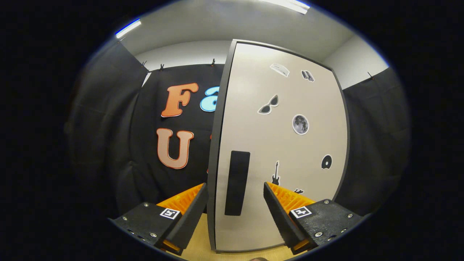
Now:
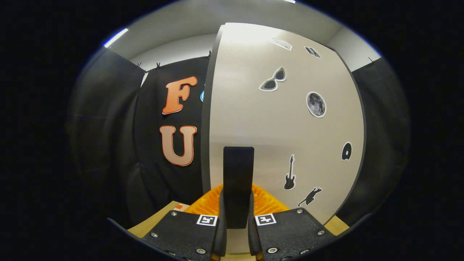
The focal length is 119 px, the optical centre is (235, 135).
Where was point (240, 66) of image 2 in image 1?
[246, 90]
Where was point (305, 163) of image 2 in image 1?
[289, 170]
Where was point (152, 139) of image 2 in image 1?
[148, 140]
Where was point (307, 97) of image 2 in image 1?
[293, 119]
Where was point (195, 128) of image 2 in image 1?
[192, 134]
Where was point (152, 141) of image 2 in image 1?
[148, 141]
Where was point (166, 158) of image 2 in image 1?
[160, 160]
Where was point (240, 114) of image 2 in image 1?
[243, 130]
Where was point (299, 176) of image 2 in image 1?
[282, 177]
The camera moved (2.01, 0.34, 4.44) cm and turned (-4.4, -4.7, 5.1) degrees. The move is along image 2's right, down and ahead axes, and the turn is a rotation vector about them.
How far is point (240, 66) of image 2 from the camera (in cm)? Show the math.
Match in image 1: (246, 90)
Lens distortion: too large to triangulate
Depth ≈ 14.5 cm
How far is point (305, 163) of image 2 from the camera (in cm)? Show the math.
Match in image 1: (289, 170)
Lens distortion: too large to triangulate
Depth ≈ 14.3 cm
